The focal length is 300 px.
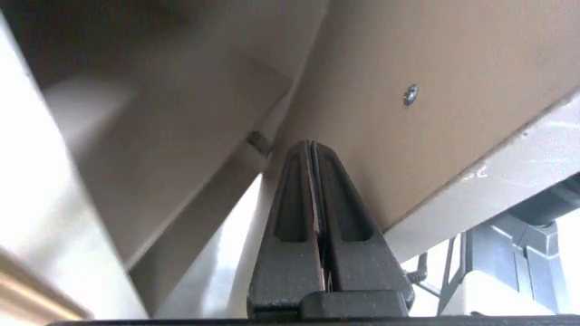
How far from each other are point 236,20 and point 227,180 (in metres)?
0.330

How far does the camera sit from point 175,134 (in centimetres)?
36.1

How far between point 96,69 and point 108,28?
0.097 m

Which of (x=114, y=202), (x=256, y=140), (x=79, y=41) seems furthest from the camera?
(x=256, y=140)

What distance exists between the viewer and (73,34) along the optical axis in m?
0.410

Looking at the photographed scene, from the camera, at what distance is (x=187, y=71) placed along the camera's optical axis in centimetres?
43.3

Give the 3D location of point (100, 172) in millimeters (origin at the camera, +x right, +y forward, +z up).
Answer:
(-197, 304, -6)

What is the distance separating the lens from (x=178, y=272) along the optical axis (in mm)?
532

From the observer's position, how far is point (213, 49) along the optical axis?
48.3 centimetres

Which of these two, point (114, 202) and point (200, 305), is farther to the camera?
point (200, 305)

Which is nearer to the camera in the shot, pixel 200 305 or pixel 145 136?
pixel 145 136

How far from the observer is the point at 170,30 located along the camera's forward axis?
47.6cm

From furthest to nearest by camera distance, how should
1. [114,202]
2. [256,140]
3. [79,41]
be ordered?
[256,140]
[79,41]
[114,202]

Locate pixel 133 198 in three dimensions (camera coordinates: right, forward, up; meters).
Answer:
(-0.159, 0.299, -0.033)

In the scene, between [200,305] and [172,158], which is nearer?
[172,158]

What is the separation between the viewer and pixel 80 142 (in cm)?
31.6

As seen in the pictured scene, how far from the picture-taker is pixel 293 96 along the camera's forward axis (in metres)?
0.487

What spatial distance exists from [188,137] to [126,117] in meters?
0.076

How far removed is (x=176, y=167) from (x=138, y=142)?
0.176ft

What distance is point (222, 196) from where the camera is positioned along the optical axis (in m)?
0.637

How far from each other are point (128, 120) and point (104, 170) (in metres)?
0.074

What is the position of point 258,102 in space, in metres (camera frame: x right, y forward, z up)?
(-0.047, 0.442, 0.096)
